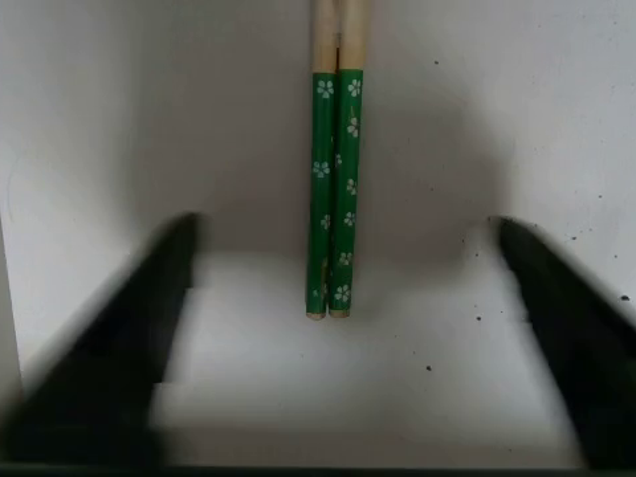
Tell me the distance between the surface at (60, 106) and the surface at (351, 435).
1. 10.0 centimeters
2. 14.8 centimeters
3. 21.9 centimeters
2
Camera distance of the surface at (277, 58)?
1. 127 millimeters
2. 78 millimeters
1
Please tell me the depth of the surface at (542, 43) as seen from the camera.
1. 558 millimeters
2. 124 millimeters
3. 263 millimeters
2
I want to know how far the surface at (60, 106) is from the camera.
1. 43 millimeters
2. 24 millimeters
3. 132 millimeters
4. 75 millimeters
3
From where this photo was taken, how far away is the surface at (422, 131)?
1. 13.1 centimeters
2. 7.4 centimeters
1
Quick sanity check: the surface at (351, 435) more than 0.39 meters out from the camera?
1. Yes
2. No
2
